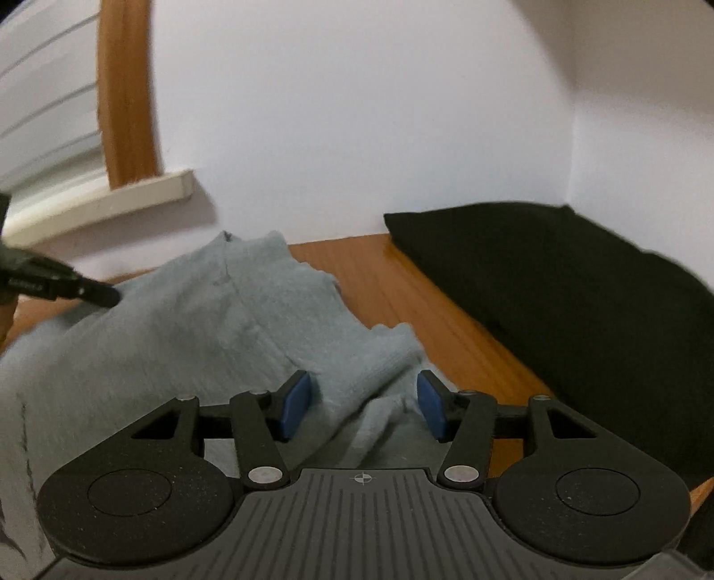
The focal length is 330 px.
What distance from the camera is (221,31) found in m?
0.258

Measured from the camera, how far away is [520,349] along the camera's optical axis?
201mm

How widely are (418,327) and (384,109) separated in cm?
27.4

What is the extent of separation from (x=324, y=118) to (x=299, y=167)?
0.066 meters

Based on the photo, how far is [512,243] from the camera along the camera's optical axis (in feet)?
1.112

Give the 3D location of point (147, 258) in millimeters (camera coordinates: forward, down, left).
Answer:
(362, -54, 282)

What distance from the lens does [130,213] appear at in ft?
1.086

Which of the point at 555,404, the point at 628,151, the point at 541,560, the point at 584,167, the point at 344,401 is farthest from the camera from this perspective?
the point at 584,167

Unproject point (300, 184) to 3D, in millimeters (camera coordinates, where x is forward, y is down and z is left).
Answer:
(376, -139, 78)

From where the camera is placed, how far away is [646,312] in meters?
0.218

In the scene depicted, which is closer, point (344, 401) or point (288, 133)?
point (344, 401)

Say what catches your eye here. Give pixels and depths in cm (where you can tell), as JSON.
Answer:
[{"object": "white wall", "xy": [357, 125], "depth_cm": 35.6}, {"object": "grey garment", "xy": [188, 321]}, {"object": "wooden bench", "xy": [451, 330], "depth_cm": 23.2}, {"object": "black folded garment", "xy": [558, 286], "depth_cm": 26.1}]

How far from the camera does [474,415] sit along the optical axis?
8.6 centimetres

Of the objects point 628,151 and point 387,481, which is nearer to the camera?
point 387,481

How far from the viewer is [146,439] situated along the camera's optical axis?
0.215ft

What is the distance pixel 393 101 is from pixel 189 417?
0.391 m

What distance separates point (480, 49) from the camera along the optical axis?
0.327m

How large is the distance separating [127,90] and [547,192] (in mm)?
598
